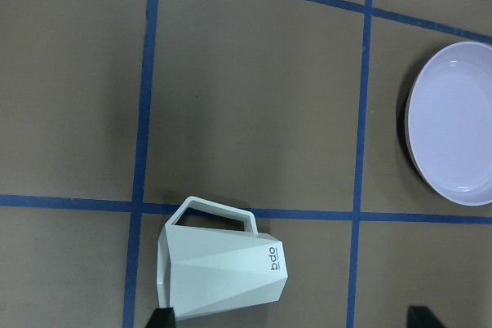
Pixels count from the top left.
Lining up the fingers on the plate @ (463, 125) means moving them 24.2 cm to the right and 8.8 cm up.
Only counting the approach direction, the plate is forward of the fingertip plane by 33.0 cm.
